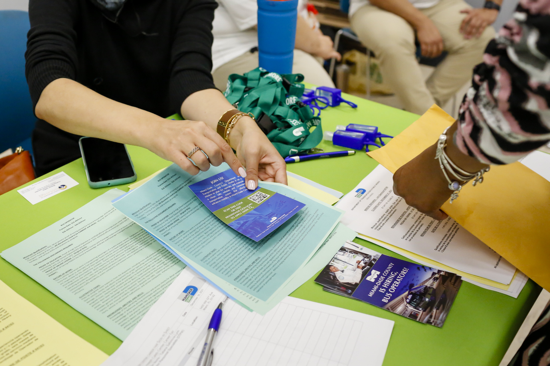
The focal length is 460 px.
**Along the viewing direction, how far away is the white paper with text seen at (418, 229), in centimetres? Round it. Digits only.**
60

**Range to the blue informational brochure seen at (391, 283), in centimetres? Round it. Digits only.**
53

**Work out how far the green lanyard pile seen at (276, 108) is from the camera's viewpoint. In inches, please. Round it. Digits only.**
32

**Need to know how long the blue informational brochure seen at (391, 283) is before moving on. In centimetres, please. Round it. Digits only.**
15

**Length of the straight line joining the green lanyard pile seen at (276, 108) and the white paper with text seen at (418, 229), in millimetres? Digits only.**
330

